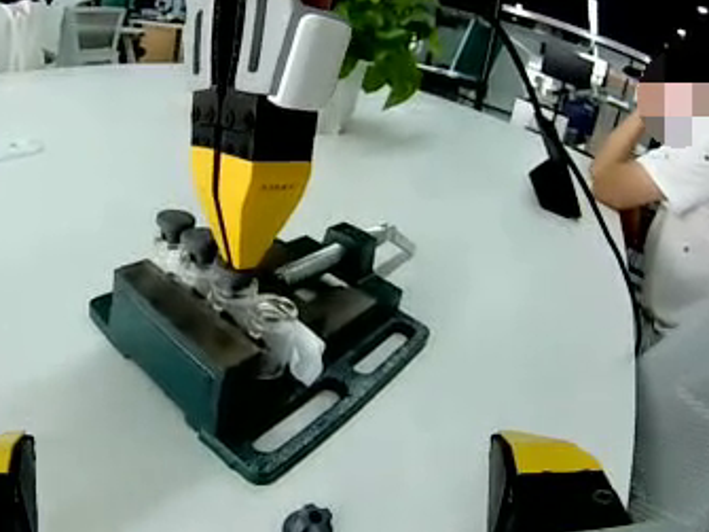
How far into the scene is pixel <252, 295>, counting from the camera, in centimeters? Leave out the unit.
18.2

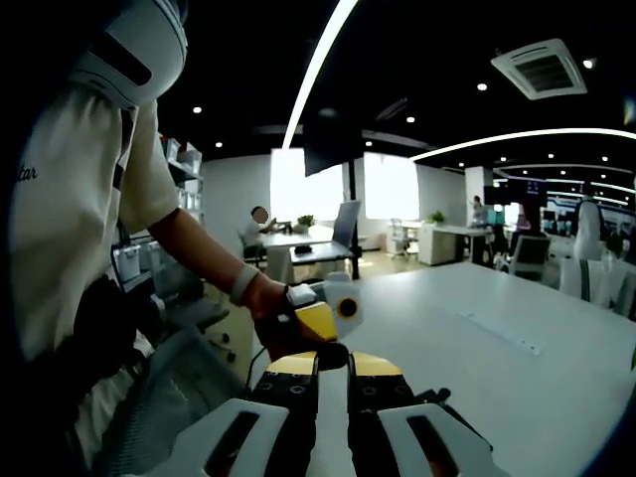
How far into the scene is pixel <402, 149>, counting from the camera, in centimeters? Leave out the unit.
519.1

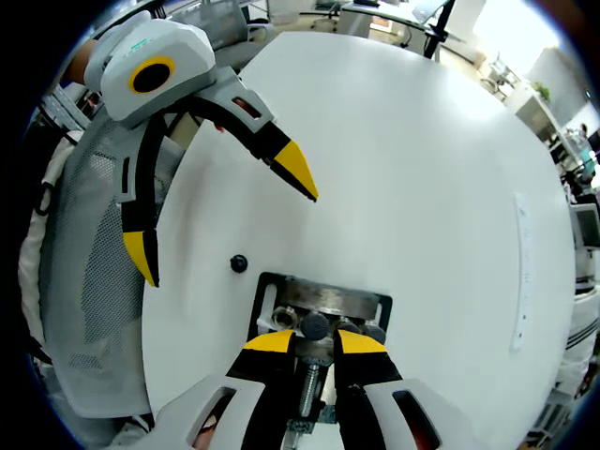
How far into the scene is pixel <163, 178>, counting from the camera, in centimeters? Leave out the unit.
22.7

